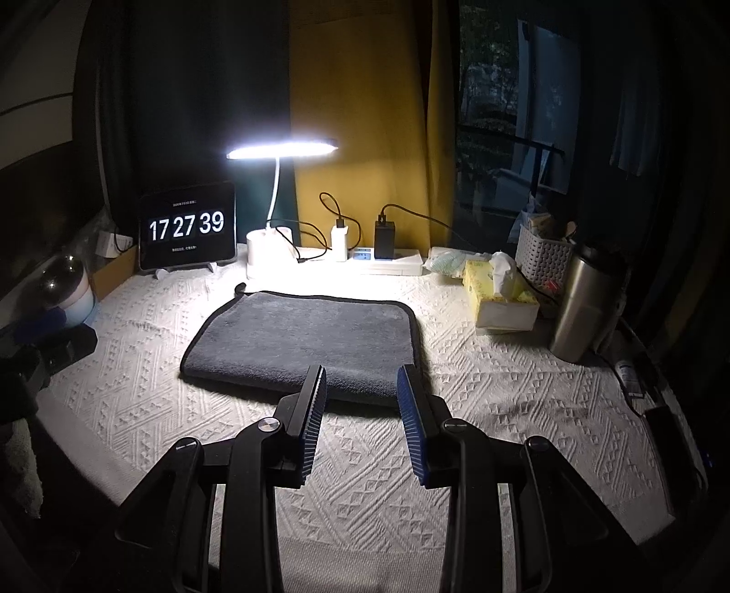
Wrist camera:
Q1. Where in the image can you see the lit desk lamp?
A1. (267, 249)

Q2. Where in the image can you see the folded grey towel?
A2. (301, 340)

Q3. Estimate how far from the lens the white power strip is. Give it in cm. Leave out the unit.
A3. 53.4

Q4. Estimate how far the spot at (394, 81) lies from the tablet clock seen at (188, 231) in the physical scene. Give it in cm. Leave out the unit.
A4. 51.0

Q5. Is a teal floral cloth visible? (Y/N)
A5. N

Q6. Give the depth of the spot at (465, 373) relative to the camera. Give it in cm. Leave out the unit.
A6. 32.7

